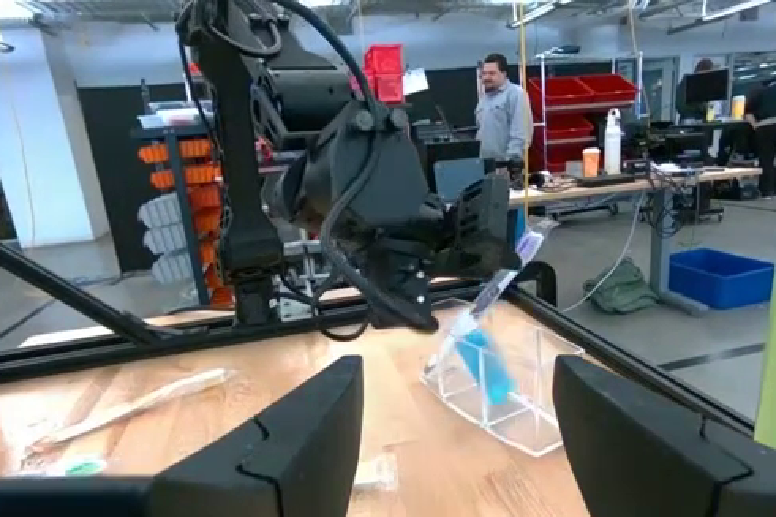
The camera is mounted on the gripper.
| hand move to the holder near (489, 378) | right by 2.5 inches, then down by 7.4 inches, then forward by 12.4 inches |
